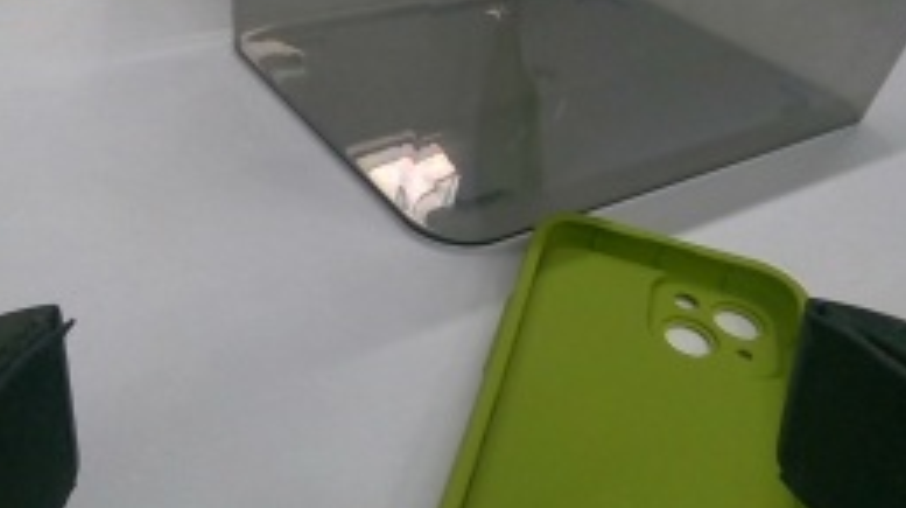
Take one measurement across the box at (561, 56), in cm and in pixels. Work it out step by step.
Physical size: about 25.0 cm
Opposite edges: (243, 56), (897, 56)
Size in pixels = 897 - 243 = 654 px
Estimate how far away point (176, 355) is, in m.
0.19
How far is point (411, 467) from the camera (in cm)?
16.9
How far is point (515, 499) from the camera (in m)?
0.16
